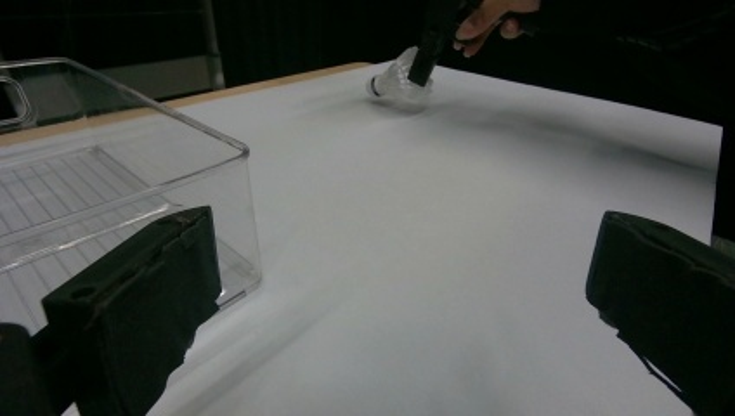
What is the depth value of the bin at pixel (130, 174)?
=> About 30 centimeters.
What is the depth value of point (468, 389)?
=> About 16 centimeters.
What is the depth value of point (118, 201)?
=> About 13 centimeters.
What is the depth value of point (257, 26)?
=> About 138 centimeters.
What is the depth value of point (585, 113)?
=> About 50 centimeters.
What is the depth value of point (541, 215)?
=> About 28 centimeters.
